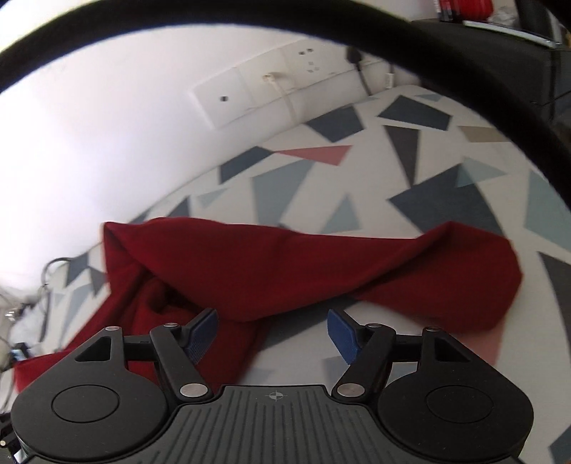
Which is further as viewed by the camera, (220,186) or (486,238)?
(220,186)

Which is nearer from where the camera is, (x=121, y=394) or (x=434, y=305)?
(x=121, y=394)

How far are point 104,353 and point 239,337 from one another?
15.6 centimetres

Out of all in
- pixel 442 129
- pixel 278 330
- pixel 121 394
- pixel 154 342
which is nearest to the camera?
pixel 121 394

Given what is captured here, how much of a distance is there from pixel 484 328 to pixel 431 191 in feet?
0.553

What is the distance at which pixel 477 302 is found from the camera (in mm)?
163

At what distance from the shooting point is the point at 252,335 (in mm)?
221

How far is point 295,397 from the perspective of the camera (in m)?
0.055

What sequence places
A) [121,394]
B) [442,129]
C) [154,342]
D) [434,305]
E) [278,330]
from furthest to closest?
1. [442,129]
2. [278,330]
3. [434,305]
4. [154,342]
5. [121,394]

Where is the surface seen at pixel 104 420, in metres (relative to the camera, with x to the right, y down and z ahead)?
(-0.037, 0.038, 0.041)

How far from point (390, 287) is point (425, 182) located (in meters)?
0.168

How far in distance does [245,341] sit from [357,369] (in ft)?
0.552

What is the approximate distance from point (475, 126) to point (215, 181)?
46.1 cm

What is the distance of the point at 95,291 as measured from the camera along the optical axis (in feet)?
1.376

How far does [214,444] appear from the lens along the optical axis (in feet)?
0.131

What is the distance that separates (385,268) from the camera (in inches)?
7.33

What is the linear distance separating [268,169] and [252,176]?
3.0 centimetres

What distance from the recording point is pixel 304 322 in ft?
0.722

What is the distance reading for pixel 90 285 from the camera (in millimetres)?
443

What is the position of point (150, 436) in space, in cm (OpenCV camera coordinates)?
(-2.4, 3.8, 4.0)

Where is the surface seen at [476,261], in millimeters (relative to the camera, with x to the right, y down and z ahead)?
(177, 11, 181)

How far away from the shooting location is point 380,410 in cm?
4.8

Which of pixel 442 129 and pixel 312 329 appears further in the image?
pixel 442 129
